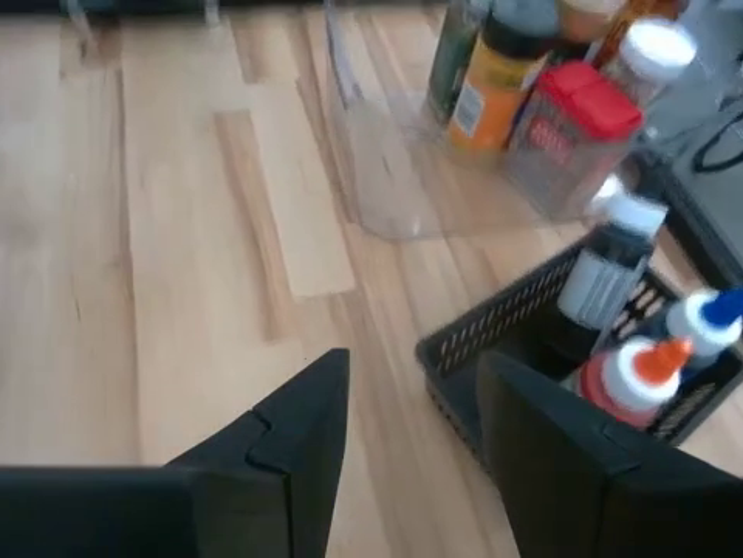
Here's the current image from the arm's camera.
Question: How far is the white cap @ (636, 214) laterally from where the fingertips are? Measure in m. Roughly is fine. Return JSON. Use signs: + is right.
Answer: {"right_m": 0.13}

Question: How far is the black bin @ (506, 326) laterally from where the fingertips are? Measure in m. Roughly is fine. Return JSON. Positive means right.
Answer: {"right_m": 0.07}

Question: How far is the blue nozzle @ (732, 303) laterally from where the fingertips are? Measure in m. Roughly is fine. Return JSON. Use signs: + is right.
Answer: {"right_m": 0.14}

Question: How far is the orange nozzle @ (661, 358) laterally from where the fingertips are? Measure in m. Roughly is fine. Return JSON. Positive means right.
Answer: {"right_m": 0.10}

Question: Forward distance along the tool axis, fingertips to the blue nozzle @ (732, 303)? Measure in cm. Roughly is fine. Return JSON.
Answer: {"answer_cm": 10}

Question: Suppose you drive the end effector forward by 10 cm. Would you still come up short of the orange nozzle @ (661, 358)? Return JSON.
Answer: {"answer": false}

